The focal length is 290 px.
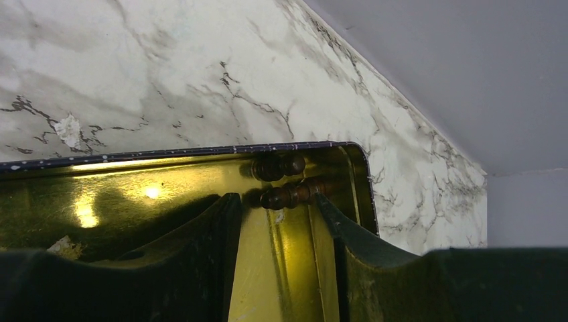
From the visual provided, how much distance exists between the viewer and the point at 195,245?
3.26 inches

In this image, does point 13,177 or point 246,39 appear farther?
point 246,39

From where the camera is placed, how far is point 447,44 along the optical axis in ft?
0.805

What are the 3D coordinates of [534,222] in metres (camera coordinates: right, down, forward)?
(0.370, 0.088, 0.426)

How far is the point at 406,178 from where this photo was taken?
0.951 feet

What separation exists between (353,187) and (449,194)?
25.9 centimetres

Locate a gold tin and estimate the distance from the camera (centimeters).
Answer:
(134, 184), 12.7 centimeters

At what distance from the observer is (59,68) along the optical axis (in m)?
0.116

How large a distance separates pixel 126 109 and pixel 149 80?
0.060 ft

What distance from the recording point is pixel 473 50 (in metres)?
0.247

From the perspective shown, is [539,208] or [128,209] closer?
[128,209]

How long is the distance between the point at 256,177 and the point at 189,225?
0.236 feet

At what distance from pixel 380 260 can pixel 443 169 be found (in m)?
0.334

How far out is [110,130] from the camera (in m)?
0.126

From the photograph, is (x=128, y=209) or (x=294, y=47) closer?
(x=128, y=209)

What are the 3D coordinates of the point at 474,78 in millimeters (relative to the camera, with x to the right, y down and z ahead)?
(182, -81, 277)

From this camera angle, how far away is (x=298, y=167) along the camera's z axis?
0.153 m

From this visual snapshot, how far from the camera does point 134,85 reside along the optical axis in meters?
0.134
